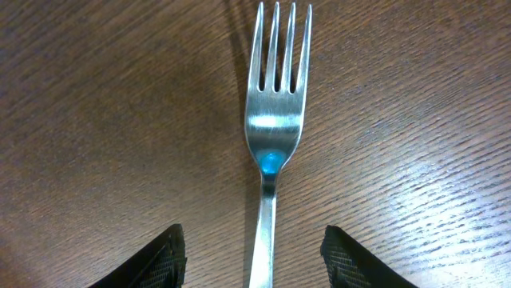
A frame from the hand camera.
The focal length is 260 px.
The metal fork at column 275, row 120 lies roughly 5.0 cm from the fingertips.
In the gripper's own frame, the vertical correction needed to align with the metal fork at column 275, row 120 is 3.3 cm up.
